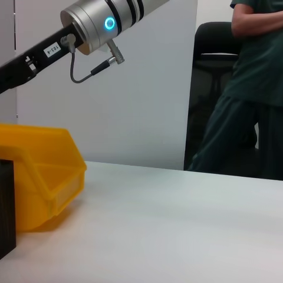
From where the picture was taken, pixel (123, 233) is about 48.6 centimeters away.
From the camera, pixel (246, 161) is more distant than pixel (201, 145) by 31.8 centimeters.
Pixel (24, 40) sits 79.3 centimeters from the camera.
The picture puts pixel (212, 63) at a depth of 229.6 centimeters.
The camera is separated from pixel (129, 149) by 84.6 centimeters.
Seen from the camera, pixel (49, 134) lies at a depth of 55.9 centimeters.
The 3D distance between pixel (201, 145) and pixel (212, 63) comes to 74.9 centimeters.
